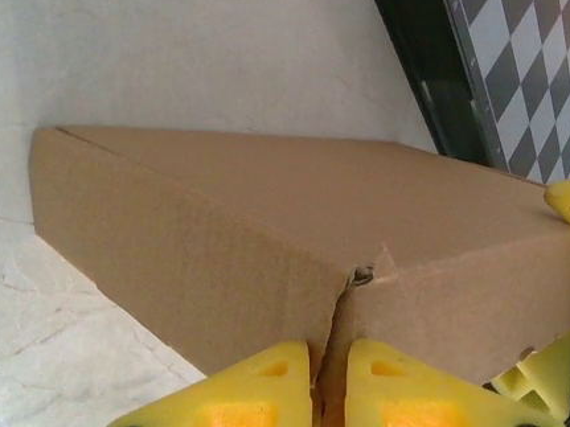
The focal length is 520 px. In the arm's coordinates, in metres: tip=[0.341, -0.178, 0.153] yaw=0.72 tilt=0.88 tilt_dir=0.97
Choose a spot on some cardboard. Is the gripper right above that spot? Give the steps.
Cardboard: pixel (241, 245)
Going straight down, the gripper lands at: (209, 310)
Error right in the picture ~ 0.004 m
Error up in the picture ~ 0.017 m
Picture right, in the arm's axes = (cos(yaw), sin(yaw)) = (cos(0.72), sin(0.72)) = (0.752, 0.659)
Picture up, in the arm's axes = (-sin(yaw), cos(yaw)) = (-0.659, 0.752)
Move = error right * picture right + error up * picture up = 0.004 * (0.752, 0.659) + 0.017 * (-0.659, 0.752) = (-0.008, 0.015) m
Target = tip + move = (0.341, -0.178) + (-0.008, 0.015) = (0.333, -0.163) m
Distance to move = sqrt((-0.008)**2 + 0.015**2) = 0.017 m
Lined up (within 0.02 m)? 0.017 < 0.02, so yes
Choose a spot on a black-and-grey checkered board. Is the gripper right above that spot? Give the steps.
Black-and-grey checkered board: pixel (517, 13)
Going straight down, the gripper lands at: (209, 310)
Error right in the picture ~ 0.287 m
Error up in the picture ~ 0.073 m
Picture right, in the arm's axes = (cos(yaw), sin(yaw)) = (cos(0.72), sin(0.72)) = (0.752, 0.659)
Picture up, in the arm's axes = (-sin(yaw), cos(yaw)) = (-0.659, 0.752)
Move = error right * picture right + error up * picture up = 0.287 * (0.752, 0.659) + 0.073 * (-0.659, 0.752) = (0.168, 0.244) m
Target = tip + move = (0.341, -0.178) + (0.168, 0.244) = (0.509, 0.066) m
Distance to move = sqrt(0.168**2 + 0.244**2) = 0.296 m
Lined up (within 0.02 m)? 0.296 >= 0.02, so no
